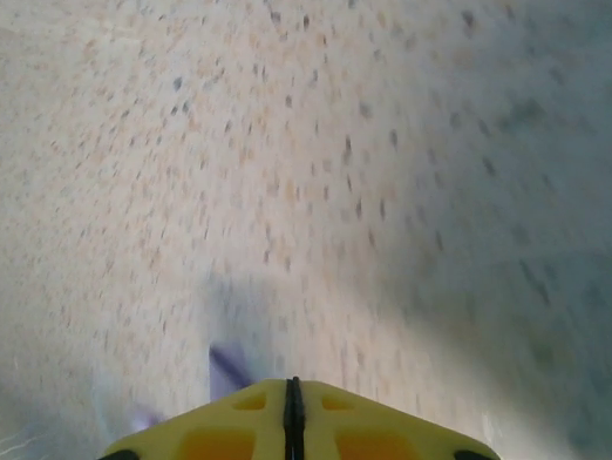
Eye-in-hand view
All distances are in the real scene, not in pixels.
- pixel (483,423) to pixel (598,117) dist: 6.3 cm
- further back: pixel (1,190) or pixel (296,56): pixel (1,190)
- pixel (483,423) range from camera: 9.7 cm
- point-to-point distance pixel (24,254)–pixel (296,56): 26.1 cm
- true distance pixel (222,241) to pixel (242,266): 1.2 cm
- lens-to-pixel (242,266) distance: 14.3 cm
- pixel (24,254) camera depth: 29.2 cm
- nearest to cam (pixel (222,241)|pixel (598,117)): pixel (598,117)
